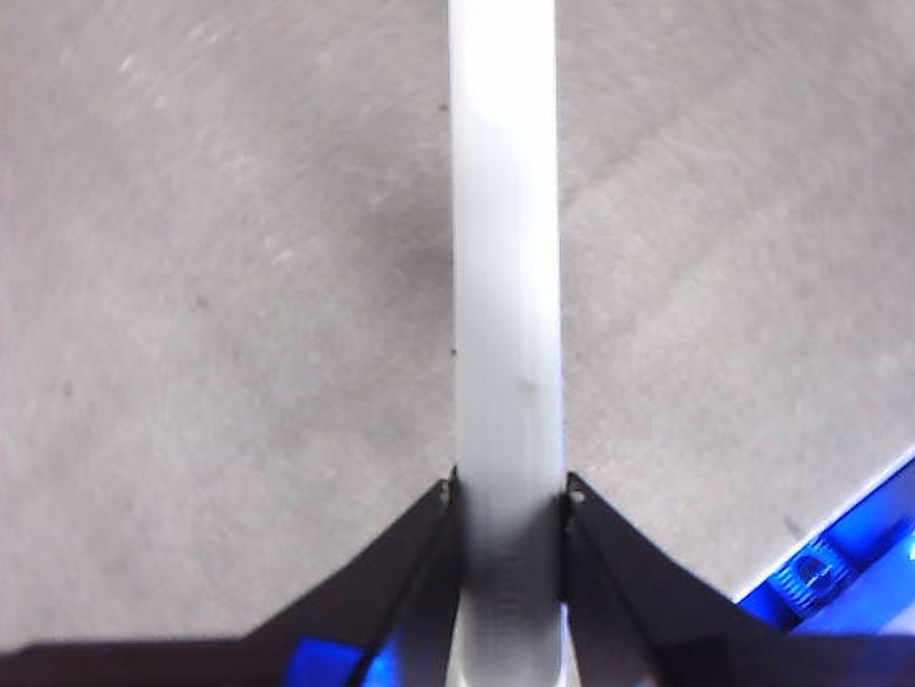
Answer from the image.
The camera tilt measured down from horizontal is 75 degrees.
